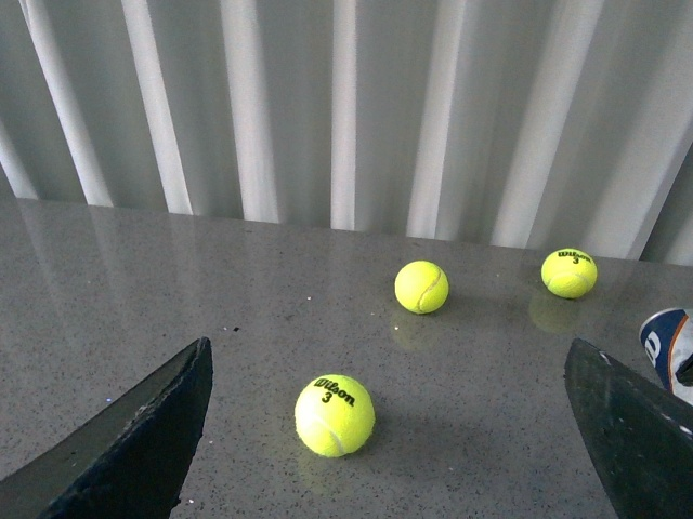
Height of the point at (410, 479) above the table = 0.000 meters
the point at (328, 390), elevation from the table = 0.062 meters
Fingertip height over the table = 0.264 meters
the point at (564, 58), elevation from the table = 0.291 meters
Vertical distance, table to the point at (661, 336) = 0.086 meters
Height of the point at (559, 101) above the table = 0.238 meters
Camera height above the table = 0.335 meters
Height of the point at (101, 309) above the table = 0.000 meters
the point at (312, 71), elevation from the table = 0.251 meters
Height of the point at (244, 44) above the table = 0.283 meters
